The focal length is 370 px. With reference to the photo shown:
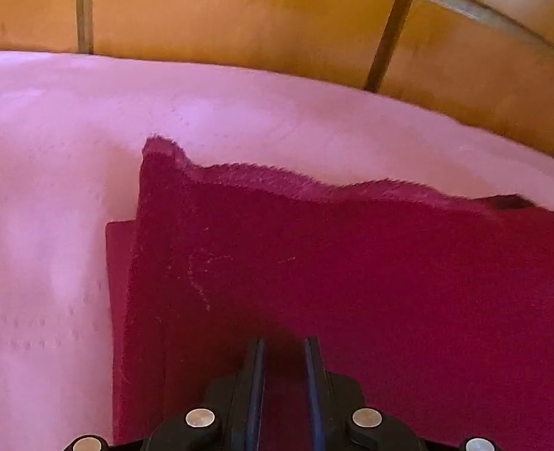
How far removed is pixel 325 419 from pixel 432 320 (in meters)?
0.094

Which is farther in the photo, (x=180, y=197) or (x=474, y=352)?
(x=180, y=197)

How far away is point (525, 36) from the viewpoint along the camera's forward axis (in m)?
0.369

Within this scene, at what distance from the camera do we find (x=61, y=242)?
0.172 m

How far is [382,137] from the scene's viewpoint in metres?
0.342

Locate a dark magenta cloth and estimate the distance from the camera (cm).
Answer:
(405, 289), 15.8 cm

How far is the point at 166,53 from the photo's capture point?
1.347 feet

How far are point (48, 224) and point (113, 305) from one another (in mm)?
78

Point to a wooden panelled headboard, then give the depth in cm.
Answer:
(256, 3), 37.4 cm

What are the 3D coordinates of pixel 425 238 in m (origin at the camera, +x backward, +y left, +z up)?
(-0.179, -0.077, -0.006)

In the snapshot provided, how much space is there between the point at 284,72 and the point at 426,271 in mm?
356

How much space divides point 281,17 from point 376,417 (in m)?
0.430

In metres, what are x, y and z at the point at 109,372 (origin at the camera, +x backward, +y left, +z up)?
(-0.132, 0.071, -0.060)

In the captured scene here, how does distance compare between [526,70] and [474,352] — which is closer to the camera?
[474,352]

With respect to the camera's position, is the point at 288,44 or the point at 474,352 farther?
the point at 288,44

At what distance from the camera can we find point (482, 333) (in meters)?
0.151

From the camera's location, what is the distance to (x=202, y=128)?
286mm

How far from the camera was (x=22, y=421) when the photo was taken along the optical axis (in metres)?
0.108

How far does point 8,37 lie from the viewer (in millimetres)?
348
